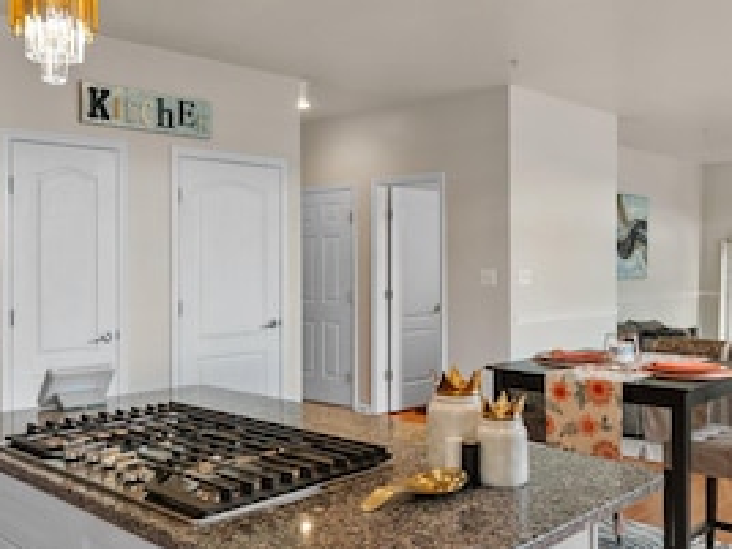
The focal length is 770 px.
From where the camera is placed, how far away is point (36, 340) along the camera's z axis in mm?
4382

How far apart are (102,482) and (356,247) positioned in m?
5.27

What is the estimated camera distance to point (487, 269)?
5.91 metres

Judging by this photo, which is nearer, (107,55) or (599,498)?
(599,498)

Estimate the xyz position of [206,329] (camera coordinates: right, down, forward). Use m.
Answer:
(-1.03, 0.35, 5.15)

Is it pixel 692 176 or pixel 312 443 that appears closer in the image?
pixel 312 443

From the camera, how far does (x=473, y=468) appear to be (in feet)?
5.39

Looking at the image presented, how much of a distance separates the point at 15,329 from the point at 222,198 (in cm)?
154

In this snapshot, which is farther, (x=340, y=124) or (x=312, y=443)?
(x=340, y=124)

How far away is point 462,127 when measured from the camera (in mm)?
6038

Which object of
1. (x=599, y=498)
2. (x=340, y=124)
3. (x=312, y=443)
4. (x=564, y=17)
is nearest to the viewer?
(x=599, y=498)

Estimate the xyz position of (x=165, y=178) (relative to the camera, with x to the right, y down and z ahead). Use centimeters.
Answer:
(-125, -61, 494)

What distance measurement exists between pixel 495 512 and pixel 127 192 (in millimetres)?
3812

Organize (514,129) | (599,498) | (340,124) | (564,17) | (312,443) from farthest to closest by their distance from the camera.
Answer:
(340,124) > (514,129) > (564,17) > (312,443) > (599,498)

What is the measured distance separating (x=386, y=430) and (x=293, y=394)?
142 inches

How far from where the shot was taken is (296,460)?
178cm

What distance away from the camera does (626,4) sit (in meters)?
3.92

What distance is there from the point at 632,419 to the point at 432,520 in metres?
4.59

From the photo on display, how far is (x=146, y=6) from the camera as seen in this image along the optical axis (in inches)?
161

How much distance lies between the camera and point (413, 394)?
7.17 meters

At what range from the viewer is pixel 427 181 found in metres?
6.33

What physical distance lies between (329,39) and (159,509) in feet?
11.9

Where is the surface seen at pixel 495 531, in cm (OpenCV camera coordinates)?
(23, 45, 136)
